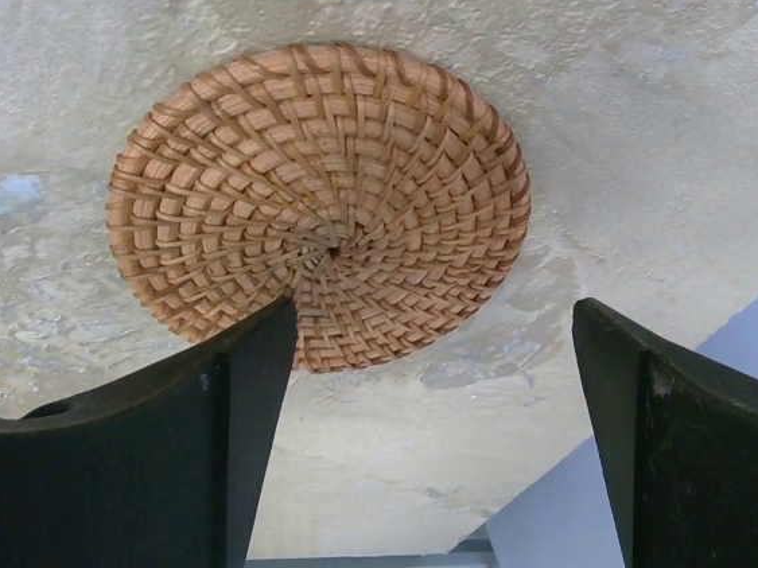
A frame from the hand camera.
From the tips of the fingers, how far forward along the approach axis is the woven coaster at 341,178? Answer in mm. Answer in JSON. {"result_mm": 12}
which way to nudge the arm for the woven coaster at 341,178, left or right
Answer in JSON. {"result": "left"}
